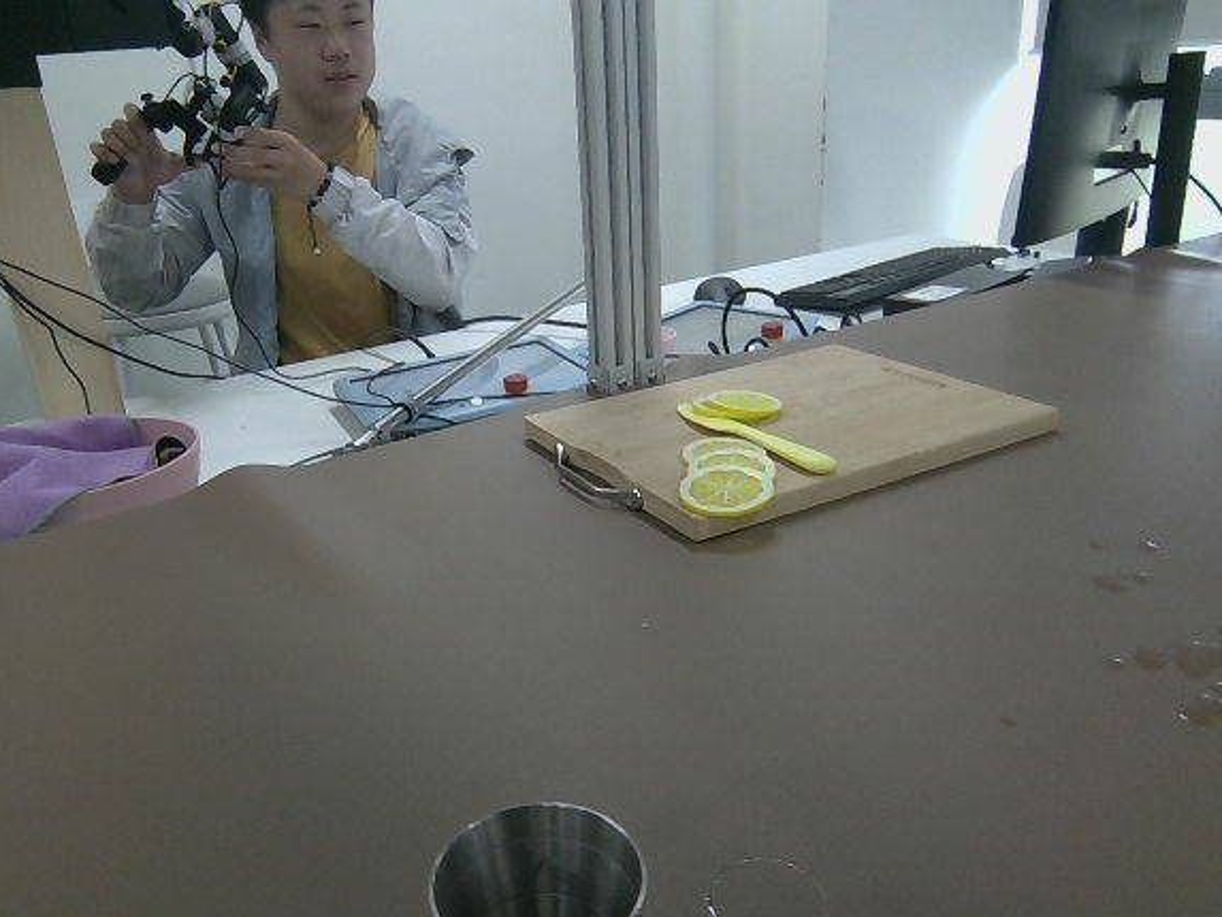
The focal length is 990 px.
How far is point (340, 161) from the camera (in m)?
1.478
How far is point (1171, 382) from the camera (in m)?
0.813
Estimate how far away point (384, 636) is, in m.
0.536
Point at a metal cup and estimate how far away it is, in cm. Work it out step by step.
Position in the image: (536, 890)
Endpoints: (433, 913), (636, 913)
Size in the image = 636 - 433 = 203 px
True size: about 4.3 cm
Depth = focal length * true size / size in the image = 990 * 4.3 / 203 = 21.0 cm
